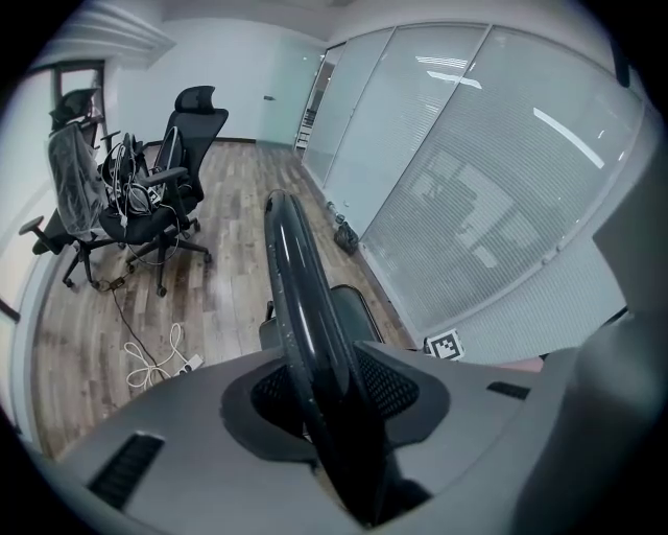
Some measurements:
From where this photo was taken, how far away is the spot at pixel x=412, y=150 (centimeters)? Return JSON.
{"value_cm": 101.3}
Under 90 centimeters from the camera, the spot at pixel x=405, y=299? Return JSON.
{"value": false}
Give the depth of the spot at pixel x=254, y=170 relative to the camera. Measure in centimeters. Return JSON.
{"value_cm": 201.5}
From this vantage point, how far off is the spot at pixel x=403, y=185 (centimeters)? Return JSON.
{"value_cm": 116.0}
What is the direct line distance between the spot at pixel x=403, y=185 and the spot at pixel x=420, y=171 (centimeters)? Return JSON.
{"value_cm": 17.7}
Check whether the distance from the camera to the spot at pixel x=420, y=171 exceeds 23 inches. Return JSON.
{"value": true}
